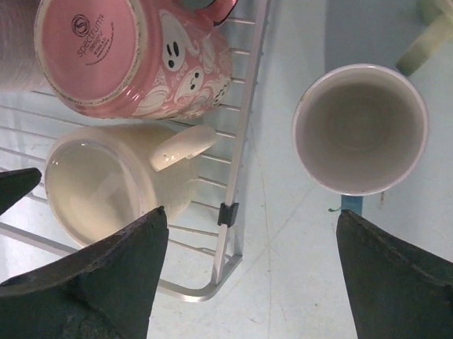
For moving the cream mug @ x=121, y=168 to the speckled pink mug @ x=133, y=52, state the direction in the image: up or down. up
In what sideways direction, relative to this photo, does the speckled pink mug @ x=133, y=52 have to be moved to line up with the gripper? right
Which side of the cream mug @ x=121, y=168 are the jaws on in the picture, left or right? right
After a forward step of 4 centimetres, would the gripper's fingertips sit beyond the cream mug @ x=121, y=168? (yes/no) no
